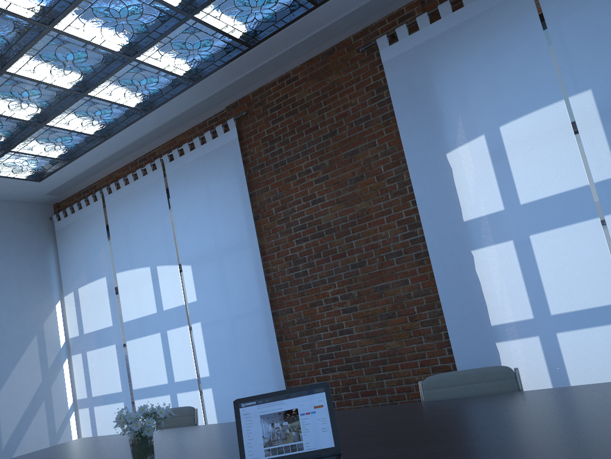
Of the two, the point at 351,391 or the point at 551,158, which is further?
the point at 351,391

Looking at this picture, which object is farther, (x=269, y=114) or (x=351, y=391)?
(x=269, y=114)

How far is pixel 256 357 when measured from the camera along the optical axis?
18.4 feet

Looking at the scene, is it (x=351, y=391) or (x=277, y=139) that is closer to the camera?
(x=351, y=391)

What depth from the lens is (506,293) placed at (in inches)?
164

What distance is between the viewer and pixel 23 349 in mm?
7175

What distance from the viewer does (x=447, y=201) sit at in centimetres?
445

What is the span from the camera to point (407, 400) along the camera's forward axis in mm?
4710

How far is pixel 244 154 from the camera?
231 inches

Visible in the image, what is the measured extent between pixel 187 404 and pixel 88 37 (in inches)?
158

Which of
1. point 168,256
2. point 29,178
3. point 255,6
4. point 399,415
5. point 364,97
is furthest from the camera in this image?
point 29,178

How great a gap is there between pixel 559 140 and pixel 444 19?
145 centimetres

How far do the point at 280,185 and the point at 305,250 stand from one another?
76cm

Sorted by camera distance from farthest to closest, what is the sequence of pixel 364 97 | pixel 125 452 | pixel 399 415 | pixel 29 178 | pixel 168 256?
pixel 29 178
pixel 168 256
pixel 364 97
pixel 125 452
pixel 399 415

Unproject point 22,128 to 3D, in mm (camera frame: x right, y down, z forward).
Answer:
(-2998, -1297, 5610)

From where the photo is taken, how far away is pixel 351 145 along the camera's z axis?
16.7 feet

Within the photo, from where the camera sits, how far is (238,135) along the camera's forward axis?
5919mm

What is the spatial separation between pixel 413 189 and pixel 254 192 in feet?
6.22

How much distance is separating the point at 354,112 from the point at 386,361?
92.8 inches

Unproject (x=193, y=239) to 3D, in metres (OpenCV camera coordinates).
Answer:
(-1.32, -0.13, 6.20)

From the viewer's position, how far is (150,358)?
6.60 meters

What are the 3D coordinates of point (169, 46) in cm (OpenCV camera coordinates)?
(-121, -181, 471)

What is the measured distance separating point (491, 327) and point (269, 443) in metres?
2.74
